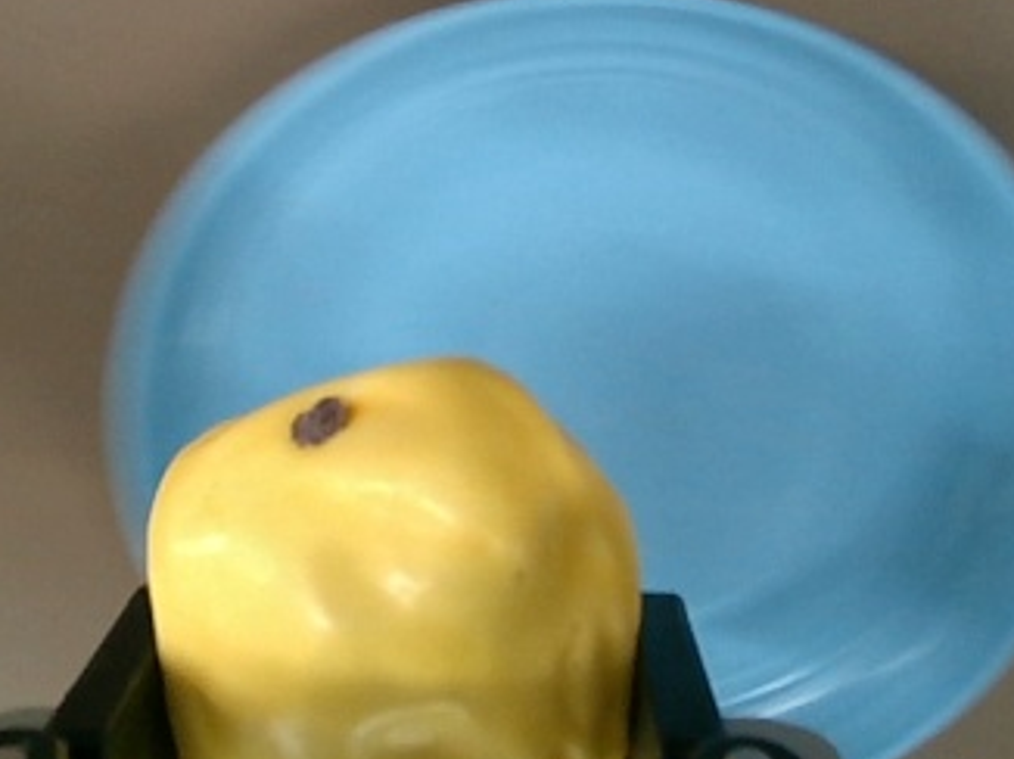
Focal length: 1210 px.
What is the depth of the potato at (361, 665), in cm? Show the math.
Actual size ≈ 5.5 cm
Edges: (165, 678), (634, 647)
Size in the image = √((634 − 165)² + (678 − 647)²) = 470 px
Depth = focal length × actual size ÷ size in the image = 1210 × 5.5 ÷ 470 = 14.2 cm
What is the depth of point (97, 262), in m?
0.264
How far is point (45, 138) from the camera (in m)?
0.255
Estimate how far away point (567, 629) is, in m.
0.135
